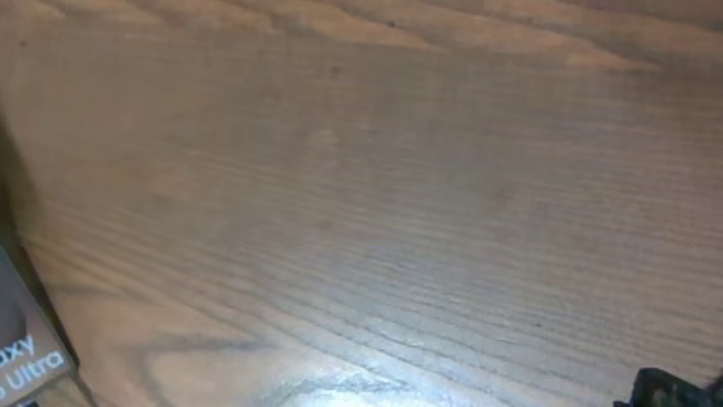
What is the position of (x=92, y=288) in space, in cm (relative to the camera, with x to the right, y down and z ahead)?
(-18.4, 5.8, 39.5)

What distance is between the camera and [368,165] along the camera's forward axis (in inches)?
13.33

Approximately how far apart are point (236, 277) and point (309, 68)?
13.1cm

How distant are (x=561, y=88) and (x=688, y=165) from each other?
0.067m

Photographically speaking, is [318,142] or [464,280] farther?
[318,142]

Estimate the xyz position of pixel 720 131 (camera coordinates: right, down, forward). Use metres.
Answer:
(0.159, -0.032, 0.288)

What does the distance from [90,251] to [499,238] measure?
0.268 metres

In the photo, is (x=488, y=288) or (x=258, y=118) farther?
(x=258, y=118)

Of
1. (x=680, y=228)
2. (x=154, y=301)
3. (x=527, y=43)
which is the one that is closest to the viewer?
(x=680, y=228)

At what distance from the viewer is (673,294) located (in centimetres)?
29.1

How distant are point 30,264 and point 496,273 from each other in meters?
0.322

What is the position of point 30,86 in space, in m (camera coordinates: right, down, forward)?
(-0.242, -0.086, 0.421)

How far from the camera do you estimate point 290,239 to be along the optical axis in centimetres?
35.1

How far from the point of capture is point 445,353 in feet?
1.053

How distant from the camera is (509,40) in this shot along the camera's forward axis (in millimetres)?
319

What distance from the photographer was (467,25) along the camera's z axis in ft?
1.067

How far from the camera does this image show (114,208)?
39.2cm

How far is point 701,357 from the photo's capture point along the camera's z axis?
286mm

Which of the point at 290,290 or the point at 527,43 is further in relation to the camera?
the point at 290,290

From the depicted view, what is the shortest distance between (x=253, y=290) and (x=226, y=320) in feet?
0.086

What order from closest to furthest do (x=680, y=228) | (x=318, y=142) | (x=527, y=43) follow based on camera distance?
(x=680, y=228), (x=527, y=43), (x=318, y=142)

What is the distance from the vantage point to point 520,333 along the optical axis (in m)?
0.310

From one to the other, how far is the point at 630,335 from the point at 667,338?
0.050 ft
